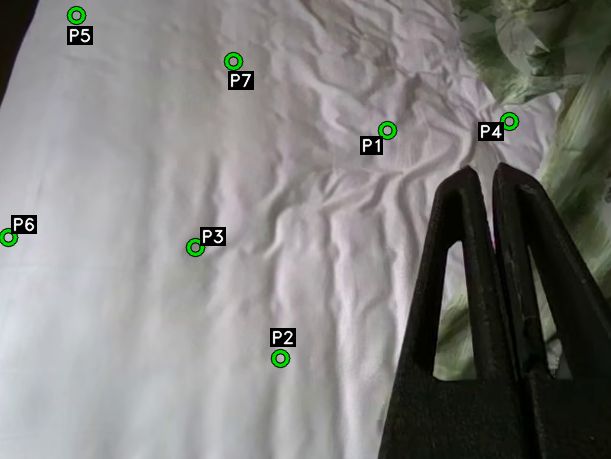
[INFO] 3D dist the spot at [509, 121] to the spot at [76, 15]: 0.588 m
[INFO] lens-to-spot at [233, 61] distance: 0.855 m
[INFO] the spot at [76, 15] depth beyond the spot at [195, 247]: 0.168 m
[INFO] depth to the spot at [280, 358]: 0.632 m
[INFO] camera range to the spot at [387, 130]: 0.827 m
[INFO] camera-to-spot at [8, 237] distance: 0.670 m
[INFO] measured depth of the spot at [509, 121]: 0.878 m
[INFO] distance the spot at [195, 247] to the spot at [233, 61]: 0.292 m
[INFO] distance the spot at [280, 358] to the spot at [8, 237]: 0.285 m
